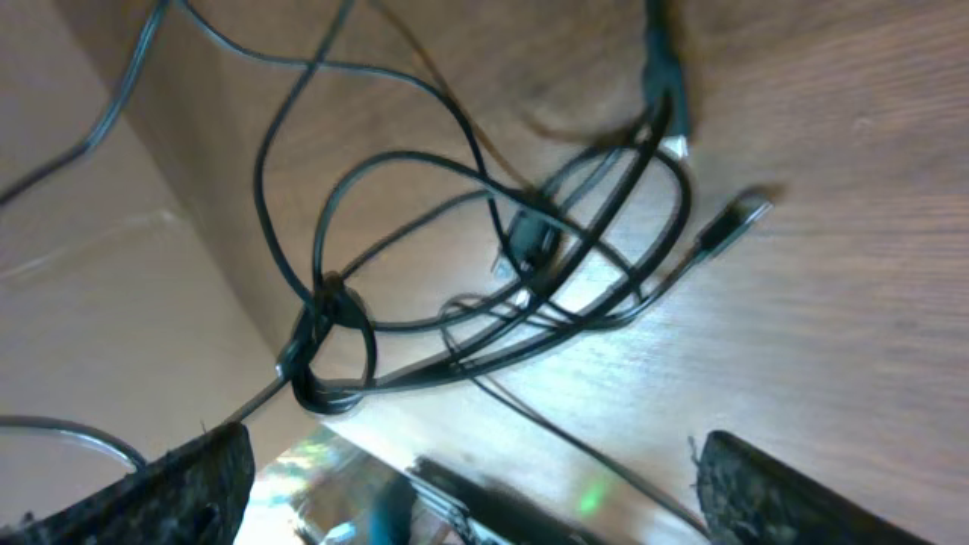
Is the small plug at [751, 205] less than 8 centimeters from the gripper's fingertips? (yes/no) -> no
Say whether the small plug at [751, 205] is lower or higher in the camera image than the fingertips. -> higher
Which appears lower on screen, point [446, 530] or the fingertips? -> point [446, 530]
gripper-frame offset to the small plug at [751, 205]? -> right: 8.7 centimeters; up: 2.5 centimeters; forward: 8.1 centimeters
